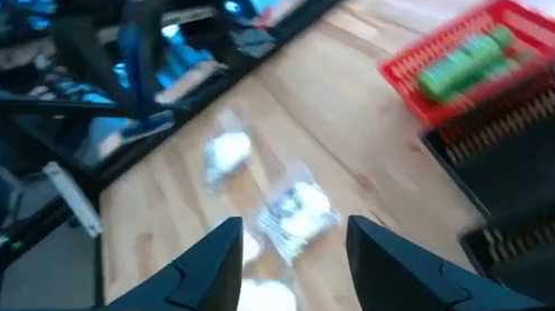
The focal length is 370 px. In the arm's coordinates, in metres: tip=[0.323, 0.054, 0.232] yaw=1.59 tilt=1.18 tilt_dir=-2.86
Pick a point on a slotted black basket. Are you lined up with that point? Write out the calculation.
Slotted black basket: pixel (517, 150)
Going straight down, the gripper lands: below the picture
Error right in the picture: about 0.115 m
Error up in the picture: about 0.187 m
Picture right, in the arm's axes = (cos(yaw), sin(yaw)) = (cos(1.59), sin(1.59)) = (-0.019, 1.000)
Picture up, in the arm's axes = (-sin(yaw), cos(yaw)) = (-1.000, -0.019)
Move = error right * picture right + error up * picture up = 0.115 * (-0.019, 1.000) + 0.187 * (-1.000, -0.019) = (-0.189, 0.111) m
New position = tip + move = (0.323, 0.054) + (-0.189, 0.111) = (0.134, 0.165) m
Length of the move = sqrt((-0.189)^2 + 0.111^2) = 0.219 m
Lined up (within 0.02 m)? 0.219 >= 0.02, so no
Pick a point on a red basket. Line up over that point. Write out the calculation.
Red basket: pixel (544, 36)
Going straight down, the gripper lands: below the picture
Error right in the picture: about 0.180 m
Error up in the picture: about 0.280 m
Picture right, in the arm's axes = (cos(yaw), sin(yaw)) = (cos(1.59), sin(1.59)) = (-0.019, 1.000)
Picture up, in the arm's axes = (-sin(yaw), cos(yaw)) = (-1.000, -0.019)
Move = error right * picture right + error up * picture up = 0.180 * (-0.019, 1.000) + 0.280 * (-1.000, -0.019) = (-0.283, 0.175) m
New position = tip + move = (0.323, 0.054) + (-0.283, 0.175) = (0.040, 0.229) m
Length of the move = sqrt((-0.283)^2 + 0.175^2) = 0.333 m
Lined up to begin with (within 0.02 m)? 0.333 >= 0.02, so no
